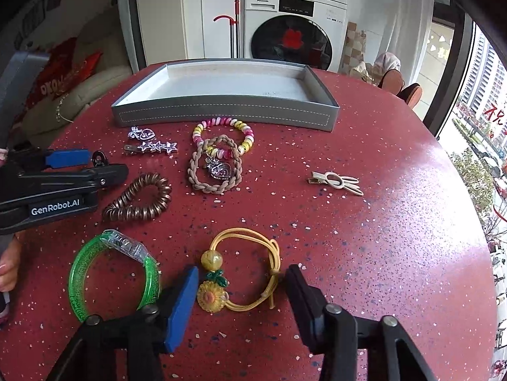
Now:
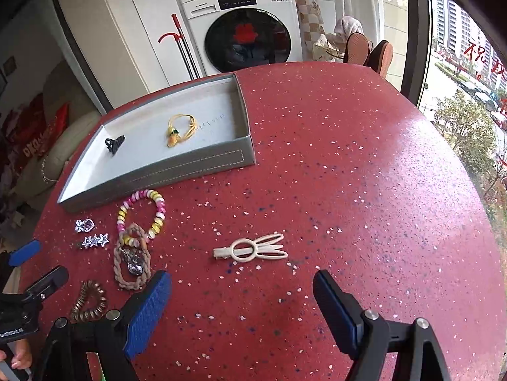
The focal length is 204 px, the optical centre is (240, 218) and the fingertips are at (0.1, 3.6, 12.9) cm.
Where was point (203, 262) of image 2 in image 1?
[296, 183]
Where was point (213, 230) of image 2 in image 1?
[303, 162]
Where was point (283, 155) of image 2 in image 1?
[349, 133]
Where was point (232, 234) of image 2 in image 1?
[320, 169]
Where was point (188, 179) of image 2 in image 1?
[272, 123]
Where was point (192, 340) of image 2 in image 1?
[288, 248]
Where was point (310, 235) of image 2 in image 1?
[375, 187]
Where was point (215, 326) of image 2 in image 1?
[311, 237]
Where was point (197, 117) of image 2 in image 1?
[270, 85]
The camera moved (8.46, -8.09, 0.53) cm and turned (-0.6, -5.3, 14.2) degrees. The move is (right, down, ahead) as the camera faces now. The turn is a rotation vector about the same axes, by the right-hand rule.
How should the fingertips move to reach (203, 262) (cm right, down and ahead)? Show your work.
Match in image 1: (296, 183)
Lens distortion: small
Corrected for the turn = (296, 183) rotated by (0.6, 5.3, -14.2) degrees = (306, 164)
Shift in x = 306 − 203 = 103 px
Pixels from centre = 306 − 240 = 66 px
Depth = (focal length × move right − pixels from centre × move ahead) / shift = (204 × 8.46 − 66 × 0.53) / 103 = (1725.84 − 34.98) / 103 = 1690.86 / 103 = 16.4 cm
Right of the camera = (x − centre x) × depth / focal length = (203 − 240) × 16.4 / 204 = -3.0 cm
Down from the camera = (y − centre y) × depth / focal length = (262 − 218) × 16.4 / 204 = 3.5 cm
Offset = (right, down, depth) − fingertips = (-3.0, 3.5, 16.4) − (0.1, 3.6, 12.9) = (-3.1, -0.1, 3.5) cm
Between the fingers? no
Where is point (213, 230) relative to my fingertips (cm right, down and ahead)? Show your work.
Match in image 1: (303, 162)
Lens distortion: small
Corrected for the turn = (303, 162) rotated by (0.6, 5.3, -14.2) degrees = (308, 141)
Shift in x = 308 − 213 = 95 px
Pixels from centre = 308 − 240 = 68 px
Depth = (focal length × move right − pixels from centre × move ahead) / shift = (204 × 8.46 − 68 × 0.53) / 95 = (1725.84 − 36.04) / 95 = 1689.8 / 95 = 17.8 cm
Right of the camera = (x − centre x) × depth / focal length = (213 − 240) × 17.8 / 204 = -2.4 cm
Down from the camera = (y − centre y) × depth / focal length = (230 − 218) × 17.8 / 204 = 1.0 cm
Offset = (right, down, depth) − fingertips = (-2.4, 1.0, 17.8) − (0.1, 3.6, 12.9) = (-2.5, -2.6, 4.9) cm
Between the fingers? no
